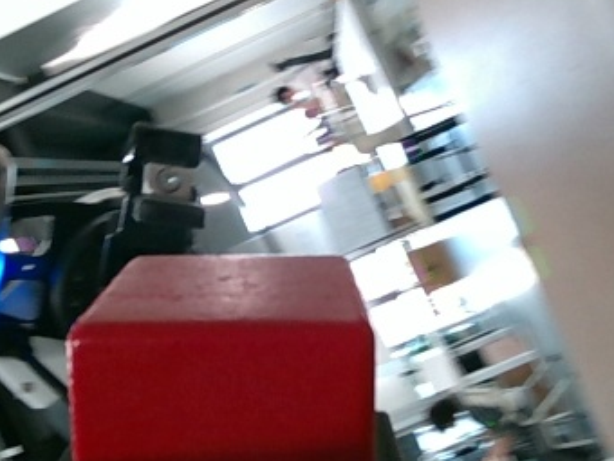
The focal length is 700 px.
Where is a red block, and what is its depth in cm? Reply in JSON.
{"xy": [224, 369], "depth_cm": 11.2}
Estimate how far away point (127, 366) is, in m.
0.11
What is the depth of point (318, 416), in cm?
11.3
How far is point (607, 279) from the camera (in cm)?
88.8
